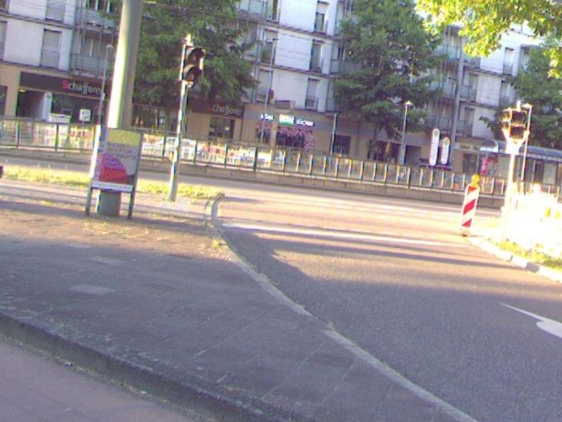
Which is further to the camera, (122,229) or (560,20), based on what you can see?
(560,20)

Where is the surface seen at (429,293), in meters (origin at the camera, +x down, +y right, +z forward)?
(0.97, 1.82, 10.28)

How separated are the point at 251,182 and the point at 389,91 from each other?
27.2 m

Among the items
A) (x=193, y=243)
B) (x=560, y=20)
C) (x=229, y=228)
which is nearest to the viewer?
(x=193, y=243)

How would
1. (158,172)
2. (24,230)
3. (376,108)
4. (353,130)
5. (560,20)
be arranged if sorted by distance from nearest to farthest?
(24,230) → (560,20) → (158,172) → (376,108) → (353,130)

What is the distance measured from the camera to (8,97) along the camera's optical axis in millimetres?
53550

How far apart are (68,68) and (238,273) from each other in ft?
158

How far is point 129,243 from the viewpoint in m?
10.7

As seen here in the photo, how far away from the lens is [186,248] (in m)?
11.1

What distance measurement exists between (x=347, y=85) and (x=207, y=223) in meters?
43.2

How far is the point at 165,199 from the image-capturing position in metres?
19.0

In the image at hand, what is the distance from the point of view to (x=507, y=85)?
234 ft

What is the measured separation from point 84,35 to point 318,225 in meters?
40.6

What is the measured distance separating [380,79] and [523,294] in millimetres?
48606

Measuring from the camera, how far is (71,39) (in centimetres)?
5487

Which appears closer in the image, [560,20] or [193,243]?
[193,243]

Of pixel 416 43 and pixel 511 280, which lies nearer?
pixel 511 280

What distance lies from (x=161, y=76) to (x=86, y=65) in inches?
287

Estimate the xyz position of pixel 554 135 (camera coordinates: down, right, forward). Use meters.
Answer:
(-5.67, 21.47, 64.40)

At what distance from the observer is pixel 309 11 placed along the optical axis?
61.8 metres

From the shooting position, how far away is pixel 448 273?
41.4 ft

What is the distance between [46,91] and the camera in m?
54.5

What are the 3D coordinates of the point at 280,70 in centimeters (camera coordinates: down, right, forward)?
(-967, 11, 6124)
